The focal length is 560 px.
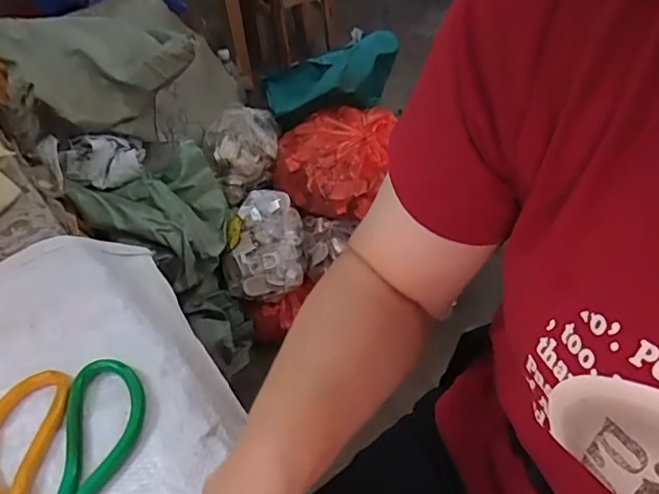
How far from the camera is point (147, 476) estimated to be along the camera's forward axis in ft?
1.09

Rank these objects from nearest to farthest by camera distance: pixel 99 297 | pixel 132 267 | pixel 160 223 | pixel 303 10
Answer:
1. pixel 99 297
2. pixel 132 267
3. pixel 160 223
4. pixel 303 10

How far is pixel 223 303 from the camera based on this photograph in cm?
116.8

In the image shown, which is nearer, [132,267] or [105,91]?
[132,267]

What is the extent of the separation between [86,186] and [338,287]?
0.85 meters

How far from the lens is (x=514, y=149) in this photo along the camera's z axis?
242mm

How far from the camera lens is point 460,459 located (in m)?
0.45

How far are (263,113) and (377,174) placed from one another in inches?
14.05

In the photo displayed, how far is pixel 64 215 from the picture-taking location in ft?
2.30

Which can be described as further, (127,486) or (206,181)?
(206,181)

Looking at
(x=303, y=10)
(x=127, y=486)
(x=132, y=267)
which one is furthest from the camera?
(x=303, y=10)

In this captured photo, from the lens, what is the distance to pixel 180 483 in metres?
0.33

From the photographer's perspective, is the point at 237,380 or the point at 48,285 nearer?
the point at 48,285

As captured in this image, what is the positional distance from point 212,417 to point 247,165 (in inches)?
36.71

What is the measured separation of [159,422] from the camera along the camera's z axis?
36.0 centimetres

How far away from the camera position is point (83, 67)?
1.06 metres

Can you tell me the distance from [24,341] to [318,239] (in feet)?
2.79

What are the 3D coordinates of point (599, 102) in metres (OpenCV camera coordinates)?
(0.102, -0.055, 0.211)

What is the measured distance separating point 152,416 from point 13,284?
0.612ft

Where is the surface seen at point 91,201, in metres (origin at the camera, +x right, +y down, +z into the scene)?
(-0.419, -0.080, 0.979)

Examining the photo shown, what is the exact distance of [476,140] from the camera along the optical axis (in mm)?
253

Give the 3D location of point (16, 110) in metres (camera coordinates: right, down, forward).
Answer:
(-0.531, -0.231, 0.942)

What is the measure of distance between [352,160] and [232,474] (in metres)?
1.01
